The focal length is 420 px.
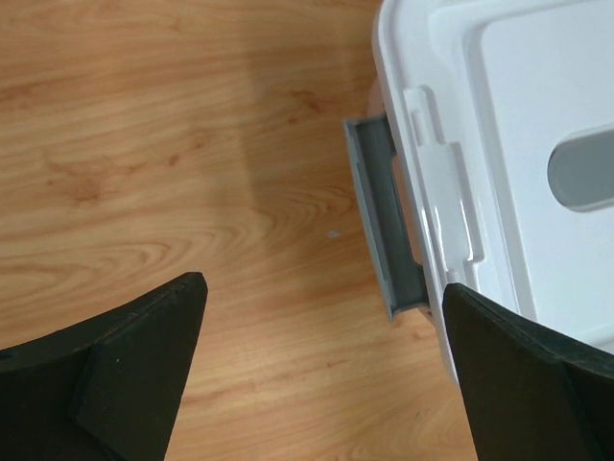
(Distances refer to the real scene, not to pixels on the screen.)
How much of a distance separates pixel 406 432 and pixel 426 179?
256 mm

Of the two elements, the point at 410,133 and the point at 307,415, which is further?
the point at 307,415

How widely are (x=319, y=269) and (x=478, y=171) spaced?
0.176 m

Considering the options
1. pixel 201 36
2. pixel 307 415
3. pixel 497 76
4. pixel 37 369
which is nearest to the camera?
pixel 37 369

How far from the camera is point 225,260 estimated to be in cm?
32.9

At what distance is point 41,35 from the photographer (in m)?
0.309

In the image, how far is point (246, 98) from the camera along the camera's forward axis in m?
0.323

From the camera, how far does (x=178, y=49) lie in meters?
0.317

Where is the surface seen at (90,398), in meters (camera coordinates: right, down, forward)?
(-0.042, 0.032, 0.081)

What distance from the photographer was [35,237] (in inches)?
12.48

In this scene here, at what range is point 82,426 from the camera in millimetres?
78

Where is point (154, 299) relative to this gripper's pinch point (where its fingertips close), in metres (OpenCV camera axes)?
(-0.048, -0.001, -0.032)

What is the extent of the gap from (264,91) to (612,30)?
22.4 cm

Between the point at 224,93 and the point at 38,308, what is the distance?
0.217 meters

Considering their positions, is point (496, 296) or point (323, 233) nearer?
point (496, 296)

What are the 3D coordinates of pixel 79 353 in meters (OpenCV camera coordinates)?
(-0.043, 0.023, 0.078)

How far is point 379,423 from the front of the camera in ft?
1.133

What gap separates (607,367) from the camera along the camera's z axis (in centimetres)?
7.3

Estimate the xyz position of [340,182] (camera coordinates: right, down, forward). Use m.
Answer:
(0.027, -0.038, 0.332)

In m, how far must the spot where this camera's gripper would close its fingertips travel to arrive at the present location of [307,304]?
0.191

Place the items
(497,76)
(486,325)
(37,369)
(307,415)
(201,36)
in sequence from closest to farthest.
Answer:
(37,369) → (486,325) → (497,76) → (201,36) → (307,415)

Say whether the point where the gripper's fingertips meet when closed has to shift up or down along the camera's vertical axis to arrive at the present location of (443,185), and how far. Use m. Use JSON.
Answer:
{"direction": "up", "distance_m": 0.040}

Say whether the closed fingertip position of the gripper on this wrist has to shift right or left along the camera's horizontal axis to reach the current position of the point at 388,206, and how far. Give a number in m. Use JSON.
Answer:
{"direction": "right", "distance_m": 0.034}

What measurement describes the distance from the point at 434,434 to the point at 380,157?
26.9cm

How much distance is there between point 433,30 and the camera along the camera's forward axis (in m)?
0.181

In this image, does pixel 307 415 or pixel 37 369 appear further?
pixel 307 415
